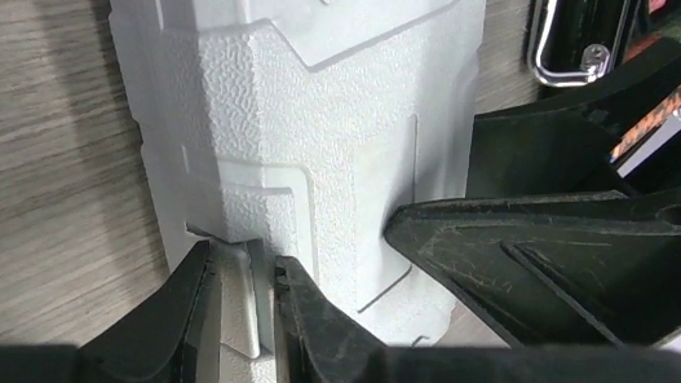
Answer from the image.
For avoiding the case at (306, 75), which lateral direction is correct for the gripper? left
Is 4 centimeters forward too short, in the sense that the gripper's fingertips would stop short of the case at (306, 75)? no
